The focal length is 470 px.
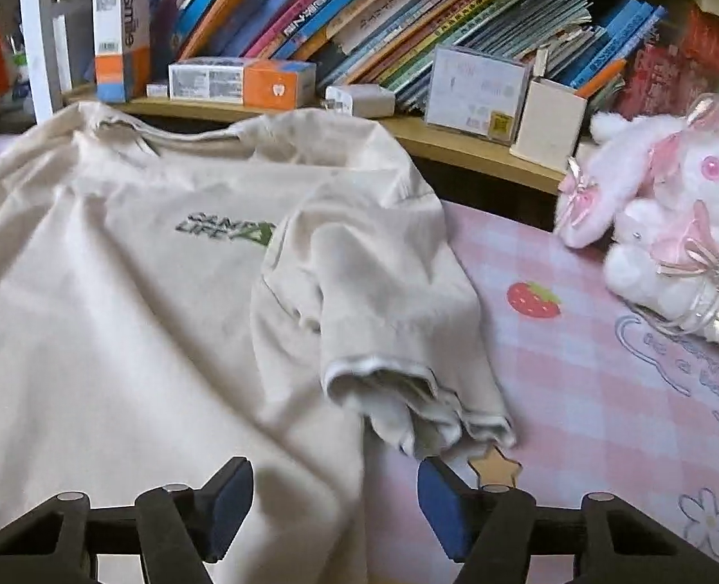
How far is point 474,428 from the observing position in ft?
0.684

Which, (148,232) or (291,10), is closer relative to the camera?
(148,232)

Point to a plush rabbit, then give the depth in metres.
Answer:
(713,238), 0.257 metres

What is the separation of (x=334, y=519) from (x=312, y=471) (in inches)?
0.92

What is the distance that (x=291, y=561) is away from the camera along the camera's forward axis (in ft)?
0.482

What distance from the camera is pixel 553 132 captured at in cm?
38.2

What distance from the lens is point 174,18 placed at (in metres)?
0.456

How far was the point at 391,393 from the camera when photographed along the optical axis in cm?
18.9

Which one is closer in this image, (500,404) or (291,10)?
(500,404)

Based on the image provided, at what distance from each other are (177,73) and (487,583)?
507mm

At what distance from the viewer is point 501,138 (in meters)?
0.420

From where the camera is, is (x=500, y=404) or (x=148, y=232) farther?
(x=148, y=232)

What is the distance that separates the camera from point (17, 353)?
21.4 cm

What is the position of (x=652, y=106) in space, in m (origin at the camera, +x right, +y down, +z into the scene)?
(0.264, -0.175, 0.353)

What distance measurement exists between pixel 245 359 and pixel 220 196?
0.174 meters

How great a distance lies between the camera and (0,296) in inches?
9.77

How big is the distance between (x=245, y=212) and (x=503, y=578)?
1.021 ft

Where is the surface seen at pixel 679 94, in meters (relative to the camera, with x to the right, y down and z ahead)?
(0.289, -0.188, 0.339)
